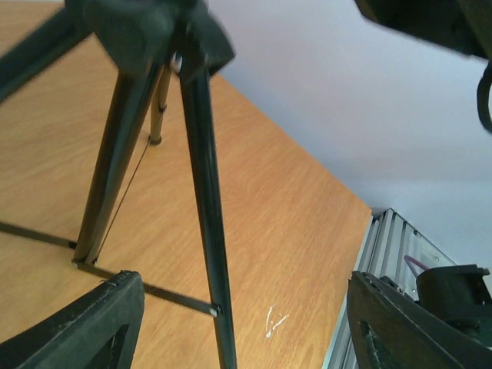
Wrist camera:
The gripper is lined up with the tripod leg at pixel <195, 92> once it moves 21 mm left and 52 mm up.
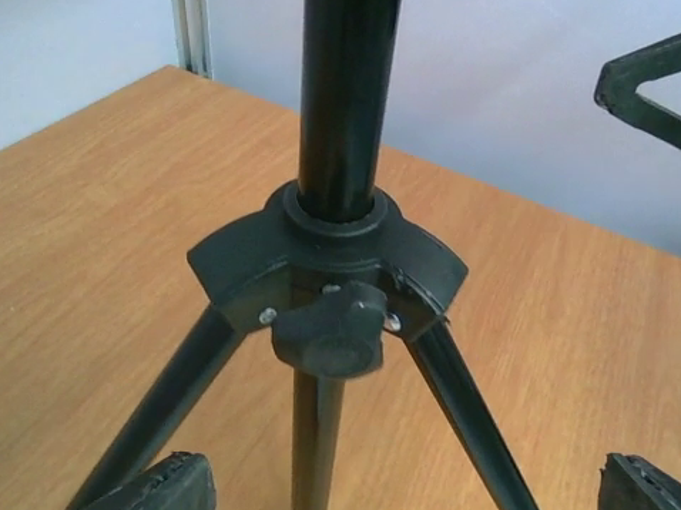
The gripper is lined up with the round black clamp knob at pixel <329, 338> once it moves 17 mm left and 11 mm up.
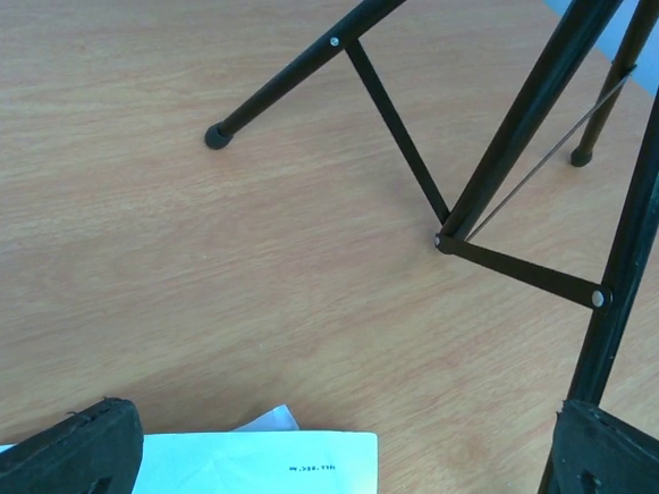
The gripper is lined up with the tripod leg at pixel <632, 48> once it moves 182 mm right and 76 mm up.
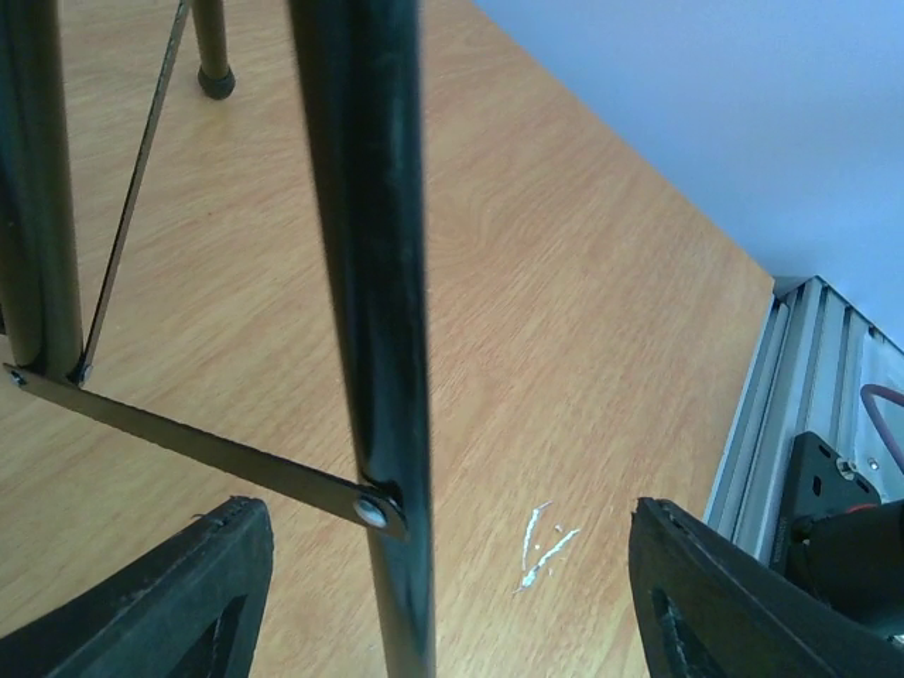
The gripper is lined up with the tripod leg at pixel <215, 74> once it moves 133 mm left and 69 mm up.
